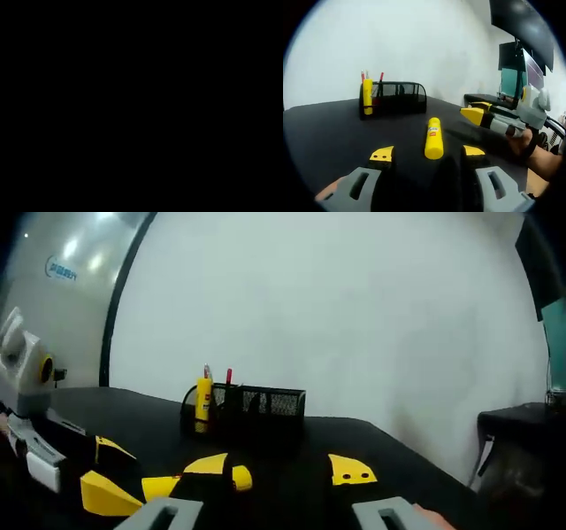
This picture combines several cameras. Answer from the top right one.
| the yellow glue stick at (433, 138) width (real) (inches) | 1.1 |
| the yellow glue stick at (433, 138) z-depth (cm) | 15.0 |
